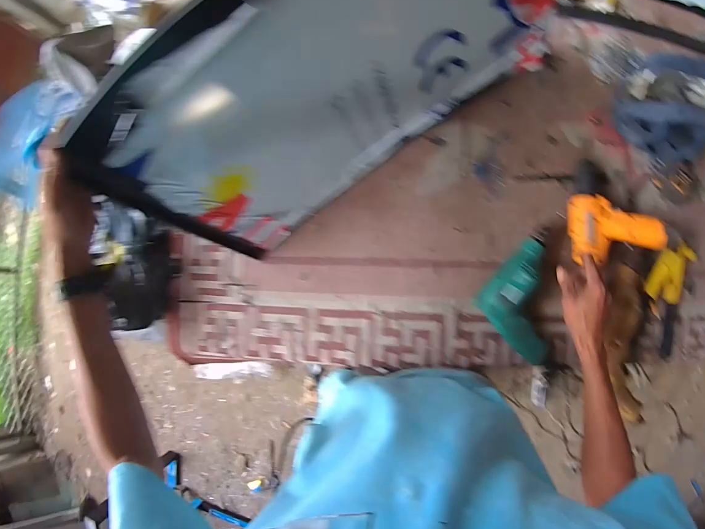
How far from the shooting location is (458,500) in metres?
0.20

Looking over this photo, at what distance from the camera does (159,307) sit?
71.3 centimetres

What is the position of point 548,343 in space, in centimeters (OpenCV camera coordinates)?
(32.7, 13.3, 56.3)

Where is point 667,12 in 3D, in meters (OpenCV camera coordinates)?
(0.750, -0.671, 0.531)

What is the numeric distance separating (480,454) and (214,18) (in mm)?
451

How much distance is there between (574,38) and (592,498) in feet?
2.80

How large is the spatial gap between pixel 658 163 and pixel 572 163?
0.21 metres

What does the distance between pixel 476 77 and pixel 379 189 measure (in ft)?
0.87

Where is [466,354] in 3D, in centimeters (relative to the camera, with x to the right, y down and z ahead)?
(18.8, 15.1, 59.5)

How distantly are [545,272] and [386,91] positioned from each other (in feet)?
1.23

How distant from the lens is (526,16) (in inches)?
18.82

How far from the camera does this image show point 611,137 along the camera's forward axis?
1.847 ft

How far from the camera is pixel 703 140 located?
0.44 m

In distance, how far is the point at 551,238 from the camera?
54.7cm

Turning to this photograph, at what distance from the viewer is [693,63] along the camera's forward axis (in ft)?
1.48

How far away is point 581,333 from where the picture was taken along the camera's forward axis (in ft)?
1.40

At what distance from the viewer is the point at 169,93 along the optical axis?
1.012 feet

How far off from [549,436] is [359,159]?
1.23 metres
